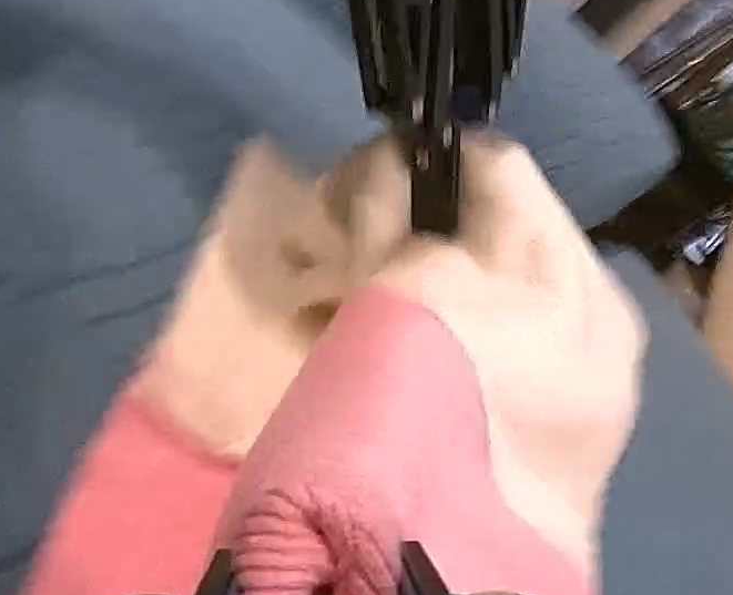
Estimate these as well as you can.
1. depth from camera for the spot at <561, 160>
Approx. 64.2 cm
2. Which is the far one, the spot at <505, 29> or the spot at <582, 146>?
The spot at <582, 146>
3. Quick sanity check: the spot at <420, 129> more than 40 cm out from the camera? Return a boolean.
False
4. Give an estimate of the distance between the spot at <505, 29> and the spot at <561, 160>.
Approx. 35.3 cm
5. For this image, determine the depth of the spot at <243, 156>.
Approx. 36.4 cm
